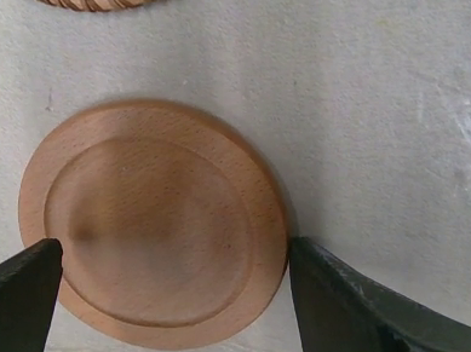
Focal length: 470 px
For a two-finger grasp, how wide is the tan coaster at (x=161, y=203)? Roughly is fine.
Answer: 9 centimetres.
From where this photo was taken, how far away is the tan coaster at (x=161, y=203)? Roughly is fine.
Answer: 15 centimetres.
